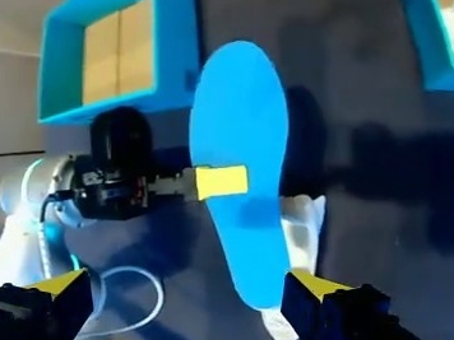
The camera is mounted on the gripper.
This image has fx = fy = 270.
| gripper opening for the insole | 68 mm |
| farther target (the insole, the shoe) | The shoe |
